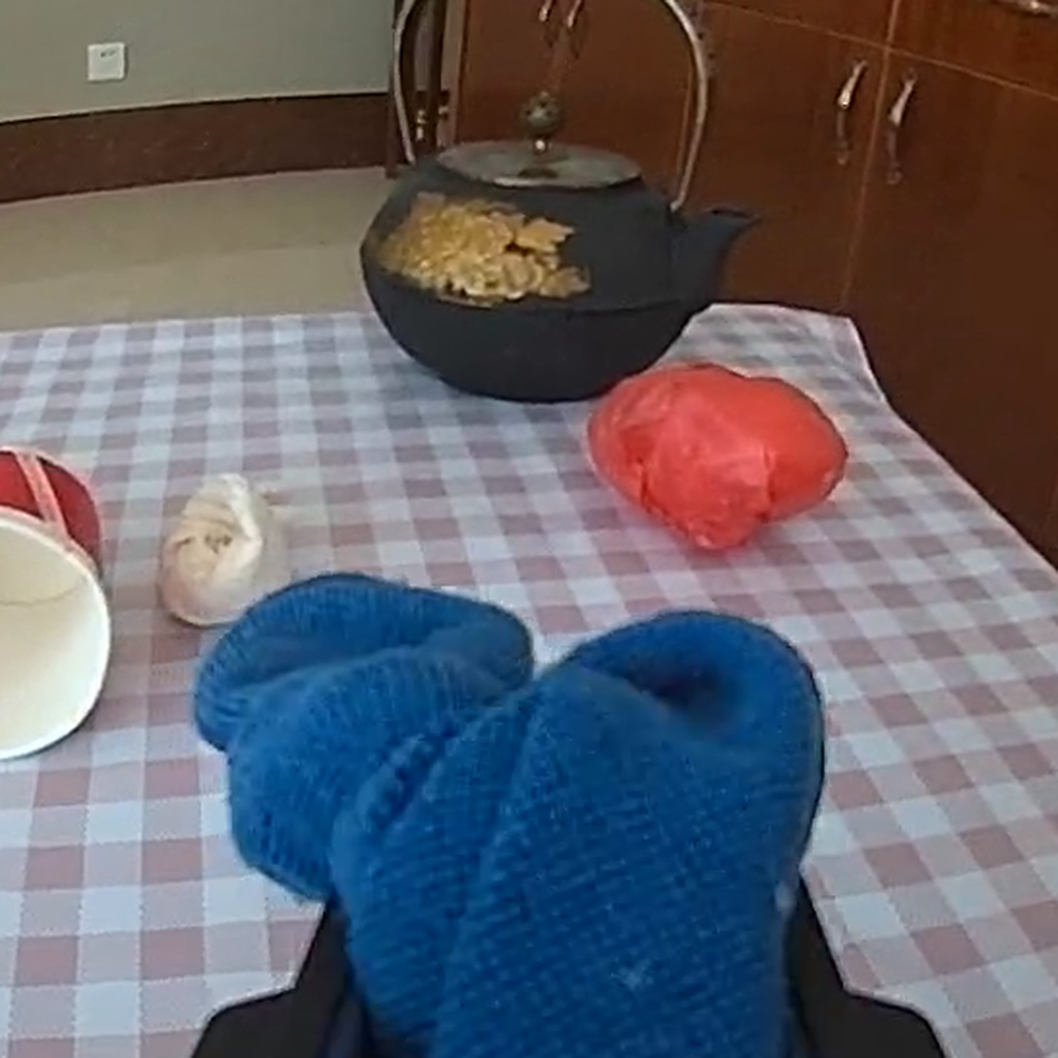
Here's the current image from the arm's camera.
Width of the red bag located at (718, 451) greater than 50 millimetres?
Yes
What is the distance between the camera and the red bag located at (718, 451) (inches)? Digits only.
14.4
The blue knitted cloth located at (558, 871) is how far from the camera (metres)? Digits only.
0.089
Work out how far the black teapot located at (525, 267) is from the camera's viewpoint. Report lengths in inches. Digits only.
17.1
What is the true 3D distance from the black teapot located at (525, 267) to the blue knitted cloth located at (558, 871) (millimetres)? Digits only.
377
